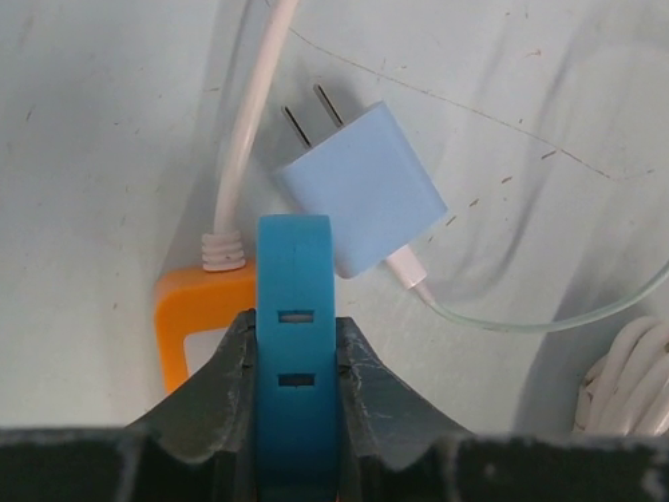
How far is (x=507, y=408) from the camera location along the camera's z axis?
0.235m

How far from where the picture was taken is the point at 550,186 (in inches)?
8.86

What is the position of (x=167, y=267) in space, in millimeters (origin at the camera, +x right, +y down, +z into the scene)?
(-57, 6, 195)

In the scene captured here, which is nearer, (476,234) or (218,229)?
(218,229)

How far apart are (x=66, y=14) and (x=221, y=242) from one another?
0.086 metres

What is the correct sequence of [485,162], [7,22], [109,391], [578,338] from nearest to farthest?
1. [7,22]
2. [109,391]
3. [485,162]
4. [578,338]

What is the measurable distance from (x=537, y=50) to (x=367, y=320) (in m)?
0.118

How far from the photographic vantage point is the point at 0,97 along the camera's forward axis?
176 millimetres

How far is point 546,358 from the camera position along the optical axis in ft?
0.773

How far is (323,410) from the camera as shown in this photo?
0.109m

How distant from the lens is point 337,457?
0.106m

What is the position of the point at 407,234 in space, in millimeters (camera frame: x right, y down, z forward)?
(23, -5, 184)

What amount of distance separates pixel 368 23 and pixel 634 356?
6.01 inches

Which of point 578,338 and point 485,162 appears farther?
point 578,338

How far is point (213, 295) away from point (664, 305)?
19.0cm

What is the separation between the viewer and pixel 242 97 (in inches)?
7.42

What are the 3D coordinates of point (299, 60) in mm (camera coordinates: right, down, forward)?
(-12, -64, 196)

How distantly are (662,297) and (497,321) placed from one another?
0.249 ft

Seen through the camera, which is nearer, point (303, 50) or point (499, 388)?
point (303, 50)

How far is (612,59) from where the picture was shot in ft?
0.733

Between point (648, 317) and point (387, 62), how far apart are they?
5.53 inches

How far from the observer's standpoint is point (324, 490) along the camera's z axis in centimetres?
10.6

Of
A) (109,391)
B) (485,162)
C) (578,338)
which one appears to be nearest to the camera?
(109,391)
